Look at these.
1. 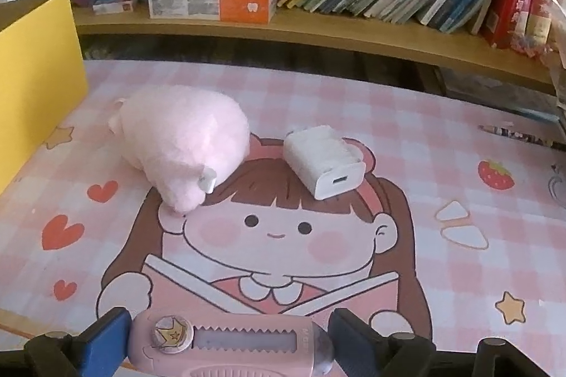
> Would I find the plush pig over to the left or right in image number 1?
left
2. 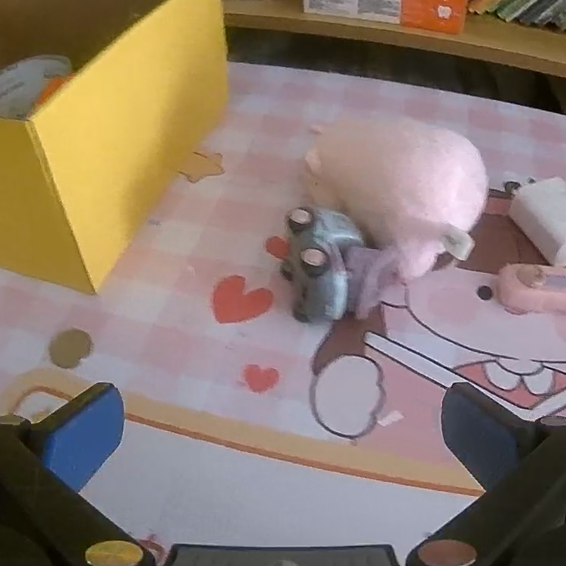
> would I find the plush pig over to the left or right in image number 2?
right
